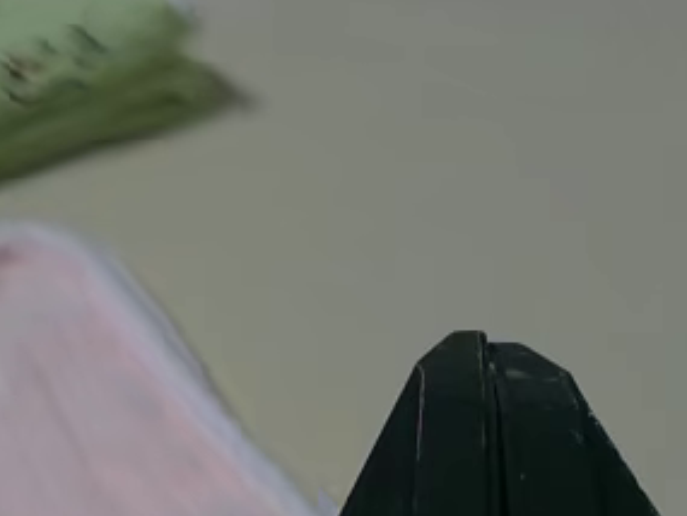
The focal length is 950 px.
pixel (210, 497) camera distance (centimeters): 25
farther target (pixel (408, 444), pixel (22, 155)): pixel (22, 155)
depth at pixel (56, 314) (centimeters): 33
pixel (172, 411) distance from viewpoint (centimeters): 28
